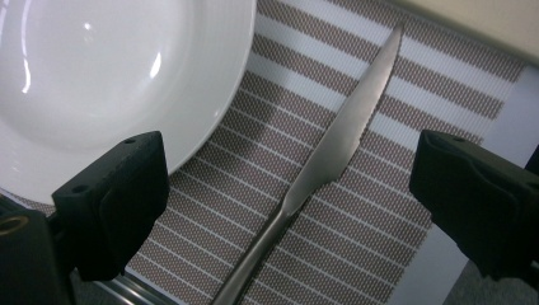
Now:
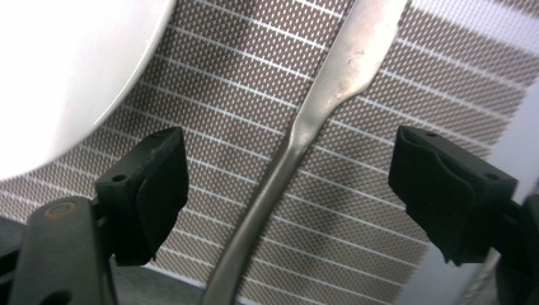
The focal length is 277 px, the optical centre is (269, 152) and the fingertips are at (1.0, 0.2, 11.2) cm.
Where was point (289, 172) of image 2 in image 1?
[280, 229]
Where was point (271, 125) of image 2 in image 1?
[271, 194]
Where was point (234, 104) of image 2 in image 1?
[248, 176]
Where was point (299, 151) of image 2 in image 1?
[288, 215]
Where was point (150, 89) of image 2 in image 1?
[194, 159]
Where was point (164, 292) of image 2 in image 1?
out of view
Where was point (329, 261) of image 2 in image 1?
out of view
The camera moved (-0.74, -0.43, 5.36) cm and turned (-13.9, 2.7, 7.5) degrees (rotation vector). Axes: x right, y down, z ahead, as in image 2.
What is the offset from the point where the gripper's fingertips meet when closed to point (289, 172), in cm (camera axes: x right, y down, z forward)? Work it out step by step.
Match in image 1: (280, 229)
Lens distortion: small
Corrected for the turn = (280, 229) rotated by (13.9, -2.7, -7.5) degrees = (272, 159)
Disparity in x = 272 - 289 = -17 px
Pixels from centre = 272 - 269 = 3 px
Depth = (focal length * move right - pixels from centre * move ahead) / disparity = (277 * (-0.74) - 3 * 5.36) / (-17) = (-204.98 - 16.08) / (-17) = -221.06 / (-17) = 13.0 cm
Right of the camera = (x - centre x) * depth / focal length = (289 - 269) * 13.0 / 277 = 0.9 cm
Down from the camera = (y - centre y) * depth / focal length = (172 - 152) * 13.0 / 277 = 0.9 cm
From the fingertips = (right, down, depth) - fingertips = (0.9, 0.9, 13.0) - (1.0, 0.2, 11.2) = (-0.1, 0.7, 1.8) cm
Would the fingertips close on that exact spot? no
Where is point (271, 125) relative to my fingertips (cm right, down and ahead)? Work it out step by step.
Match in image 1: (271, 194)
Lens distortion: small
Corrected for the turn = (271, 194) rotated by (13.9, -2.7, -7.5) degrees = (259, 127)
Disparity in x = 259 - 271 = -12 px
Pixels from centre = 259 - 269 = -10 px
Depth = (focal length * move right - pixels from centre * move ahead) / disparity = (277 * (-0.74) - (-10) * 5.36) / (-12) = (-204.98 - (-53.6)) / (-12) = -151.38 / (-12) = 12.6 cm
Right of the camera = (x - centre x) * depth / focal length = (271 - 269) * 12.6 / 277 = 0.1 cm
Down from the camera = (y - centre y) * depth / focal length = (125 - 152) * 12.6 / 277 = -1.2 cm
From the fingertips = (right, down, depth) - fingertips = (0.1, -1.2, 12.6) - (1.0, 0.2, 11.2) = (-0.9, -1.4, 1.4) cm
Would the fingertips close on that exact spot? no
